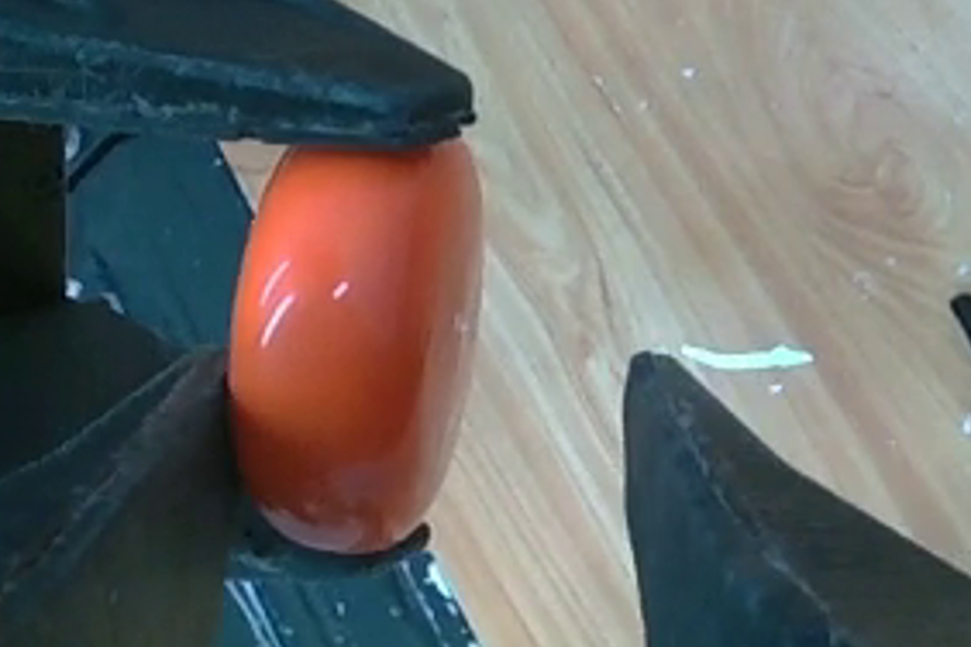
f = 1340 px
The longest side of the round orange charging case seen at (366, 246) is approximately 41 mm.
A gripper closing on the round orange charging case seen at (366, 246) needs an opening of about 25 mm.
